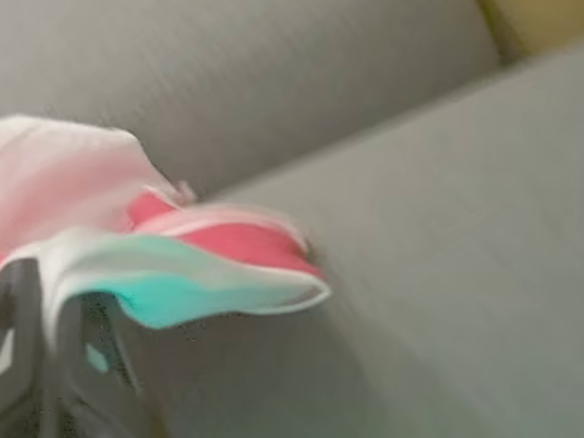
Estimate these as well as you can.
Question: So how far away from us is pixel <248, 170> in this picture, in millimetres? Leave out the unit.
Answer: 461

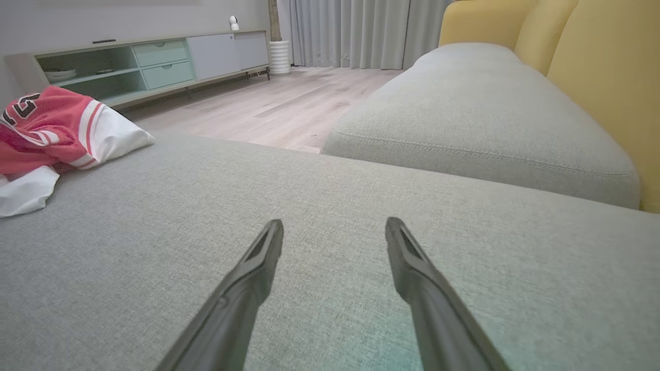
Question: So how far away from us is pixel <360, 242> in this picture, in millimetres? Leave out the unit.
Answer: 183

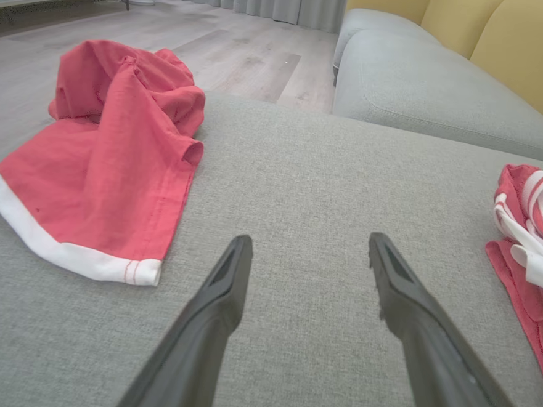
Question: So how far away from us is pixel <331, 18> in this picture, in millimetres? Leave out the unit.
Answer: 3343

